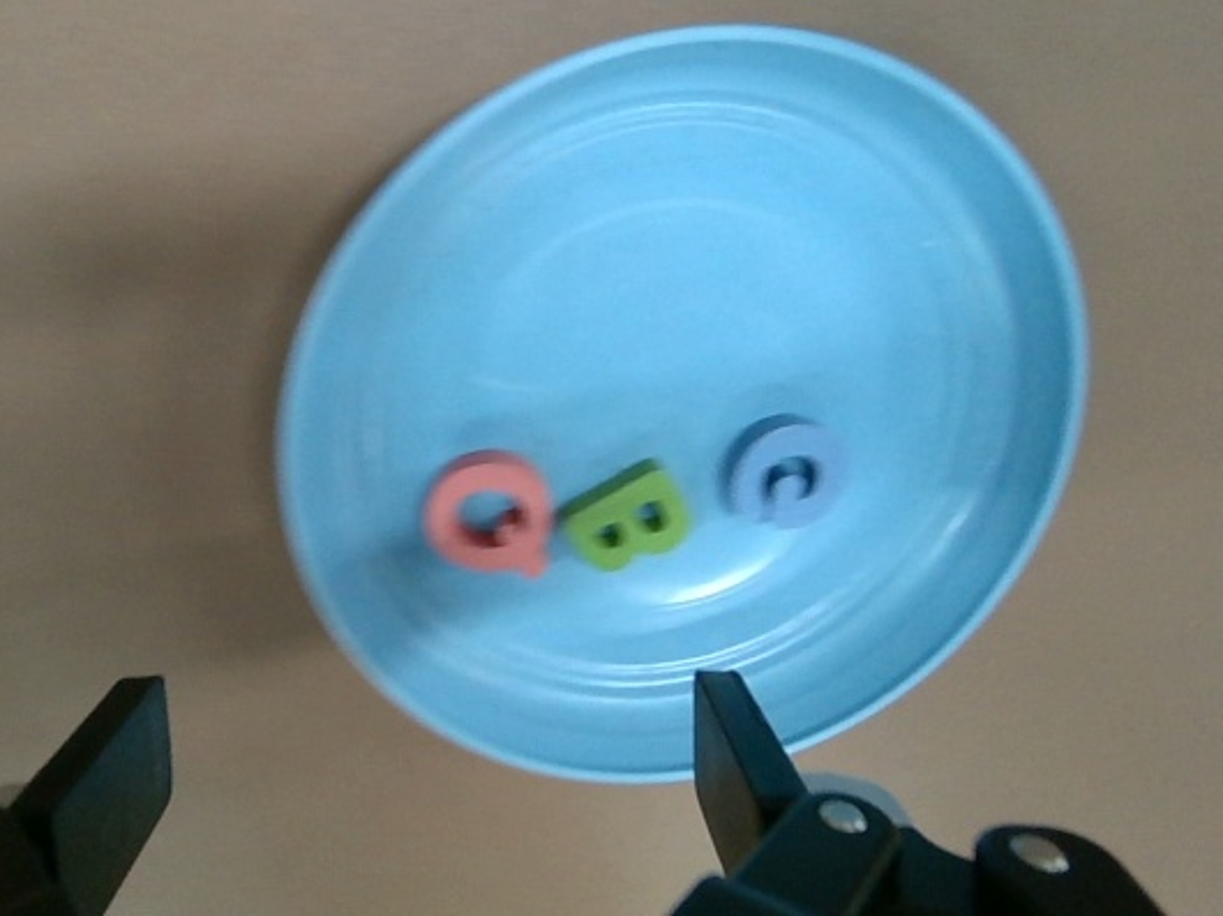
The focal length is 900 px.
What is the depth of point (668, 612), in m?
0.253
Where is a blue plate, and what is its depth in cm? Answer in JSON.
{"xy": [693, 236], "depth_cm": 21.9}
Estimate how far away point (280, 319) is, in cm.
21.8
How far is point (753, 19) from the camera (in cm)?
20.8
